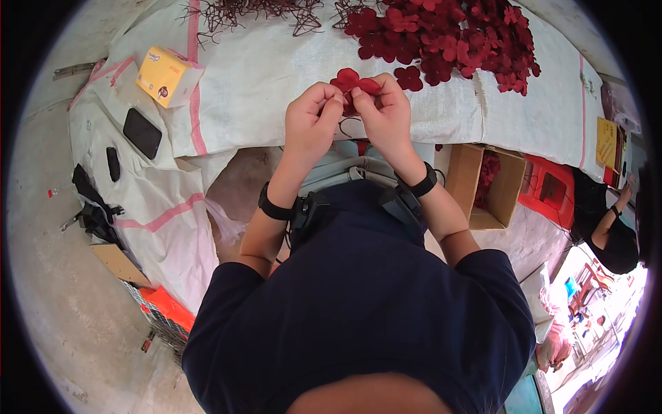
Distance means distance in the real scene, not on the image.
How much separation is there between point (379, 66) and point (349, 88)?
6.36 inches

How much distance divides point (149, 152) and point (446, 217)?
653 millimetres

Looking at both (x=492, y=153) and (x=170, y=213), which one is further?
(x=492, y=153)

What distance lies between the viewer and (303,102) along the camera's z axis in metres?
0.192

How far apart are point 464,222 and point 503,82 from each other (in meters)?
0.327

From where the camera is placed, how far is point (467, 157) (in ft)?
2.420

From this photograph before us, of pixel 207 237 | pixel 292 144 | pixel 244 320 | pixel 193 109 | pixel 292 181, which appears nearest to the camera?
pixel 244 320

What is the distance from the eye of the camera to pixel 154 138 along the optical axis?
35.2 centimetres

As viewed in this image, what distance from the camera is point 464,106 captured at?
0.995ft

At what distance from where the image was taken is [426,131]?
1.084ft

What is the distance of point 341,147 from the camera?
1.343ft

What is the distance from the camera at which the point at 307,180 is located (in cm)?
40.8

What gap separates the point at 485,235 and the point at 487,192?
1.230 feet

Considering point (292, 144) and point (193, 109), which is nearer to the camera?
point (292, 144)

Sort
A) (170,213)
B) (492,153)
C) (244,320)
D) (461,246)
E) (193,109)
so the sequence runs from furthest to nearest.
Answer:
(492,153), (170,213), (193,109), (461,246), (244,320)

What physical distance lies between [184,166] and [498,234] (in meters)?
1.744

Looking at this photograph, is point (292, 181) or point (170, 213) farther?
point (170, 213)

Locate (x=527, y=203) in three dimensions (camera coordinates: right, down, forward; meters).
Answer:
(1.240, -0.072, 0.888)

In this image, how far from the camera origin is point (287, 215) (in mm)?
276

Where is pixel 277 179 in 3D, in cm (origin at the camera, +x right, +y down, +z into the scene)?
(-6.4, -4.3, 25.0)

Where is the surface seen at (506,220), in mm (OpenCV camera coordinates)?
(870, 31, 774)

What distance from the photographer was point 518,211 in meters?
1.054

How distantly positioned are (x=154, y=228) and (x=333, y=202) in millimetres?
587
